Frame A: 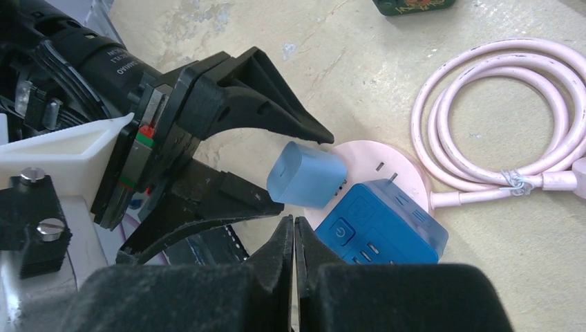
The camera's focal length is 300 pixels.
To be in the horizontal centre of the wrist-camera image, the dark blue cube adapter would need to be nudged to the left.
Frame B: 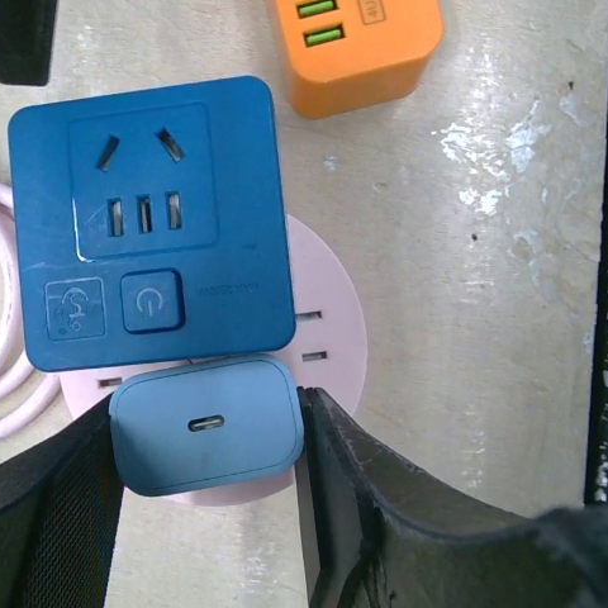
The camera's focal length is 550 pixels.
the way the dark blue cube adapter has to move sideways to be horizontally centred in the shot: right.
